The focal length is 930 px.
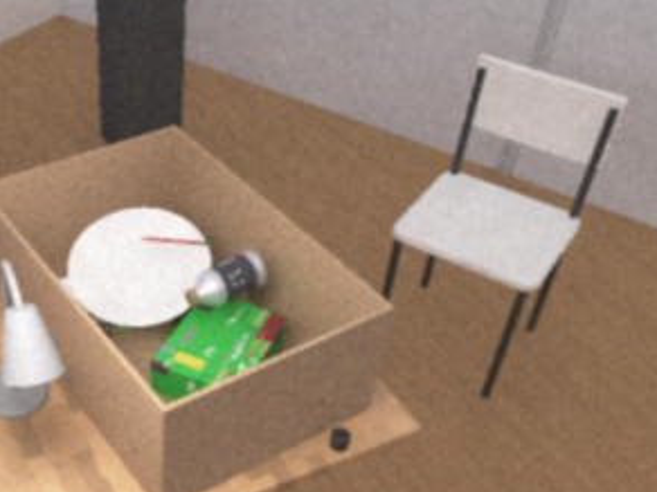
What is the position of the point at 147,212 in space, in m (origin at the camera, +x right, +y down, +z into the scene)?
(-0.319, -0.062, 1.629)

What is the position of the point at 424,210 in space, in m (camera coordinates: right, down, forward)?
(0.279, -0.104, 2.883)

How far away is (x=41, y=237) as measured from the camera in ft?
5.401

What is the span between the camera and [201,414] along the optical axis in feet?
4.007

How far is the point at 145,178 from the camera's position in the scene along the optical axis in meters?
1.741

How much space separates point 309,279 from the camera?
153.1 centimetres

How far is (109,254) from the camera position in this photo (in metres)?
1.591

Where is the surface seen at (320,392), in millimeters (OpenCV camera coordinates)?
(-11, 218, 1391)

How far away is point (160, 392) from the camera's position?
147.2 centimetres

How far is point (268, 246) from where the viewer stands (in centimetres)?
159.5

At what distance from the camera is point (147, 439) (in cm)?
124.2

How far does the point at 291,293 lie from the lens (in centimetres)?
158.6
